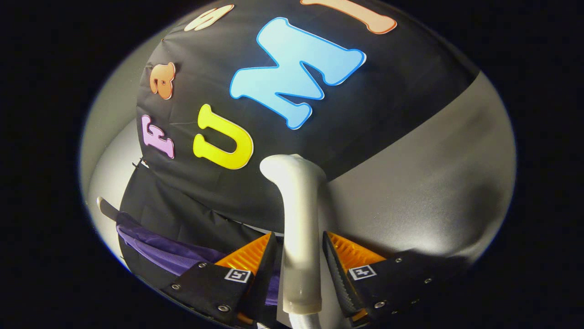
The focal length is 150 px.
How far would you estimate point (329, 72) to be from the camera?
305 mm

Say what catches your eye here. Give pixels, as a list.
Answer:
- pale steamer handle (299, 219)

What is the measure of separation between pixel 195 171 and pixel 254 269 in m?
0.850

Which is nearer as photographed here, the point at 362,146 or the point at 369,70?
the point at 369,70

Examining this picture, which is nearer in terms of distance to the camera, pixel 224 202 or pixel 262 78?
pixel 262 78

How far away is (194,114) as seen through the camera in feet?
1.525

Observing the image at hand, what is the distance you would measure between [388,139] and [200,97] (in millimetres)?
686

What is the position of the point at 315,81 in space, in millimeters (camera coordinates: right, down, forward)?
(50, -274, 334)

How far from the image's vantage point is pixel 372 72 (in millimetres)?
274

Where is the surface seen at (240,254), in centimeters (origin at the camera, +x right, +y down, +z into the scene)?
(-4.6, 7.8, 9.6)

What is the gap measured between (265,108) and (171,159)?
73.4cm

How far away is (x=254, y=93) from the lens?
0.387 metres

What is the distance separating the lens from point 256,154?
580 millimetres

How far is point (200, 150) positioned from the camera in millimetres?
608

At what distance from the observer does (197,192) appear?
824mm

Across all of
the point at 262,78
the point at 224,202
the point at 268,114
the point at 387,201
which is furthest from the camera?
the point at 224,202

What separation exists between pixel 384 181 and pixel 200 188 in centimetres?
97.6

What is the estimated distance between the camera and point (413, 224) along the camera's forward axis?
0.099m
